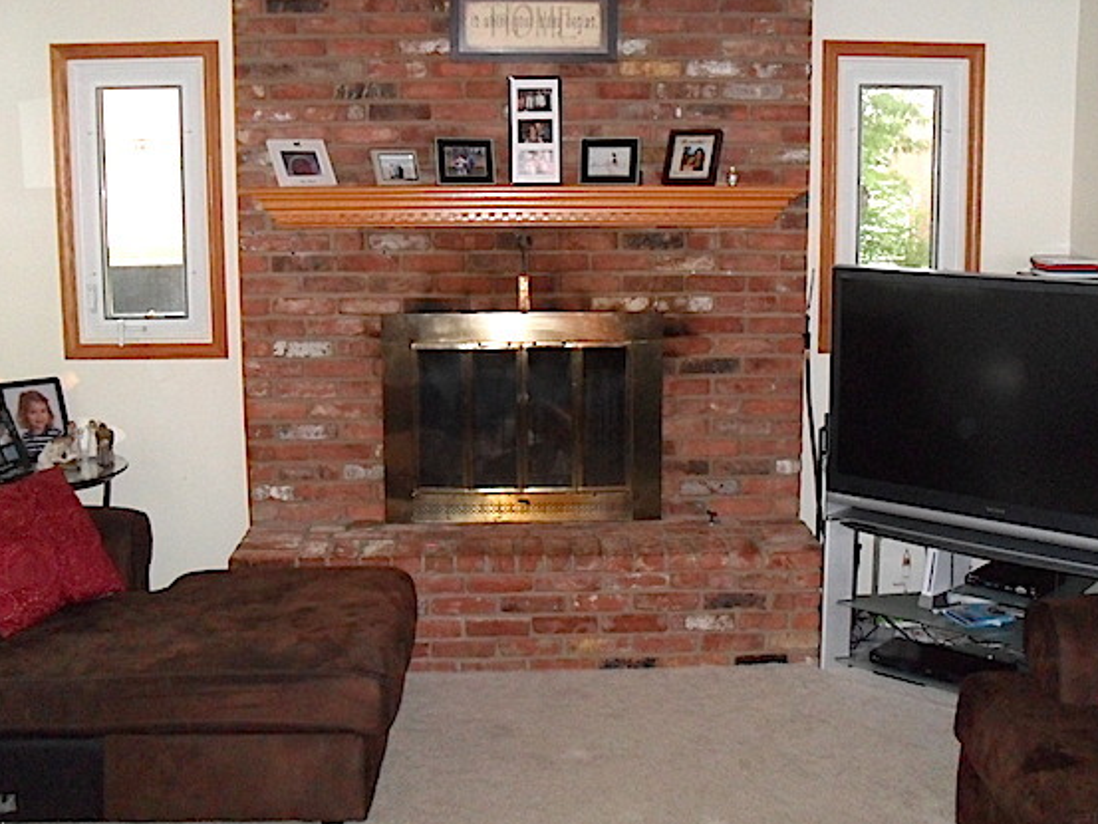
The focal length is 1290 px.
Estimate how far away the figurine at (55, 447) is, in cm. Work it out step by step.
Edges: (35, 467), (79, 436)
Real size ≈ 17.1 cm
Size in pixels = √((79 - 35)² + (467 - 436)²) = 54 px
Depth = focal length × real size / size in pixels = 1290 × 17.1 / 54 = 408.5 cm
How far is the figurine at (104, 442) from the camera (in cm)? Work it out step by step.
Edges: (103, 421), (103, 467)
Real size ≈ 15.2 cm
Size in pixels = 467 - 421 = 46 px
Depth = focal length × real size / size in pixels = 1290 × 15.2 / 46 = 426.3 cm
